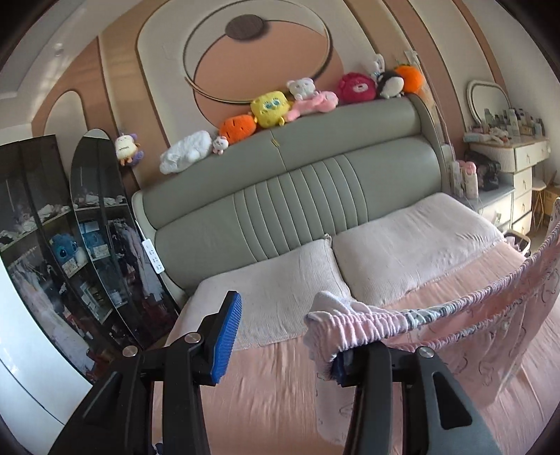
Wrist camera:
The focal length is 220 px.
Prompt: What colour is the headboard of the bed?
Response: The headboard is a greyish green.

Prompt: Can you measure the pink bed sheet near (272, 397) to the surface at (300, 104)?
Response: That's roughly 42.5 in.

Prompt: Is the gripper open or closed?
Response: It looks closed on some fabric.

Prompt: distance the surface at (328, 231) and the surface at (116, 344)
Response: Roughly 65.7 in in a straight line.

Prompt: Now determine: the surface at (286, 321) or the pink bed sheet near (272, 397), which is farther from the camera?
Response: The surface at (286, 321), I'd say.

Prompt: Is the surface at (300, 104) nearer the camera than the surface at (116, 344) is?
Response: yep

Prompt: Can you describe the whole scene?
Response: This is a bedroom with a large bed that has two pillows and a row of stuffed toys along the top of its headboard. A dark cabinet with glass doors stands on the left, and a dressing table with drawers and a mirror is on the right. In the foreground, a black gripper is holding a piece of pale pink patterned fabric.

